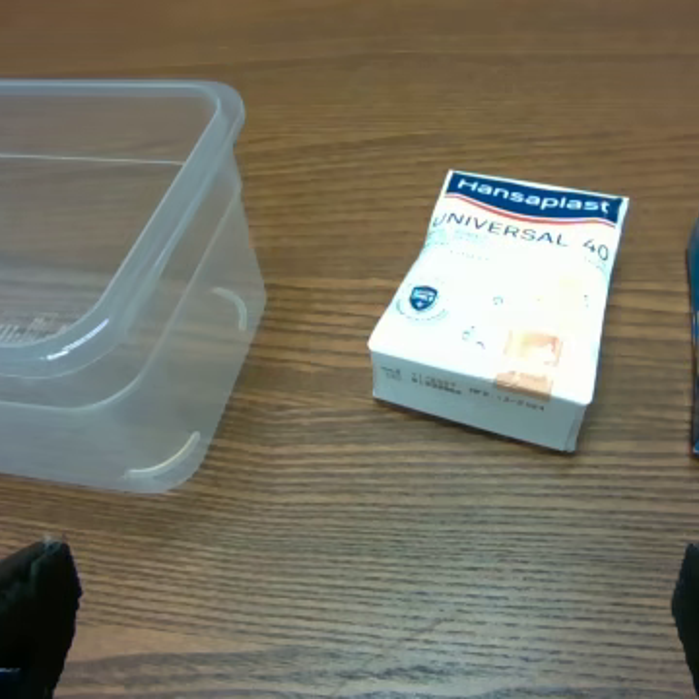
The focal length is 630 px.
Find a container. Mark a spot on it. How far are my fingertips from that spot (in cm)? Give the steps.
Where the fingertips would meet: at (365, 578), depth ≈ 9.5 cm
Container: at (8, 290), depth ≈ 31.8 cm
Ahead = object depth - fingertip depth = 31.8 - 9.5 = 22.3 cm
Right of the fingertips ≈ -18.2 cm
Down from the fingertips ≈ -6.4 cm
Total distance = √(ahead² + right² + down²) = √(22.3² + (-18.2)² + (-6.4)²) = 29.5 cm
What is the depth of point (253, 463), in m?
0.243
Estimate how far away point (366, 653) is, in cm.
19.6
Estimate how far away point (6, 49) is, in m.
0.511
